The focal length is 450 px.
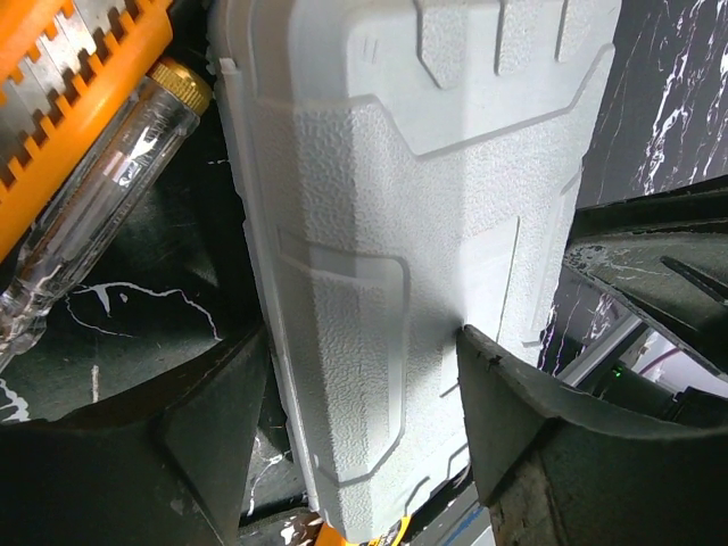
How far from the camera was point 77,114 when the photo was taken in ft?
0.28

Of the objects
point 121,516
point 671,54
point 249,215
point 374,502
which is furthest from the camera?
point 671,54

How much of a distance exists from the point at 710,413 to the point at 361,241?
463 mm

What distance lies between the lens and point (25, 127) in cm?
8.3

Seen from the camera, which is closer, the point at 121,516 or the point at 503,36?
the point at 121,516

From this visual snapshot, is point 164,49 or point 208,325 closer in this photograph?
point 164,49

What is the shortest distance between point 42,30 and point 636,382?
1.739 feet

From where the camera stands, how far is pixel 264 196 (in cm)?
10.3

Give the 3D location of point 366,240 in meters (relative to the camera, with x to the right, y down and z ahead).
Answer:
(0.000, -0.008, 0.100)

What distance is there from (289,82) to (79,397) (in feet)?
0.34

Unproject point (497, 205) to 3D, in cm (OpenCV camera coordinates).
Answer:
(3.8, -2.1, 12.9)

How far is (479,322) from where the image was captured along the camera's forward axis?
152mm

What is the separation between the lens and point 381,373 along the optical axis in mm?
127

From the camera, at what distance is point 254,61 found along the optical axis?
84mm

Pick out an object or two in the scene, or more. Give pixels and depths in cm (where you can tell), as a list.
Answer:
- lid (387, 205): 9.8 cm
- clear-handled screwdriver (104, 217)

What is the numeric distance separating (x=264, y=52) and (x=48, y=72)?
4.0 centimetres

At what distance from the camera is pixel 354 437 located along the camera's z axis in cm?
13.7

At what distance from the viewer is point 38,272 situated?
3.74 inches
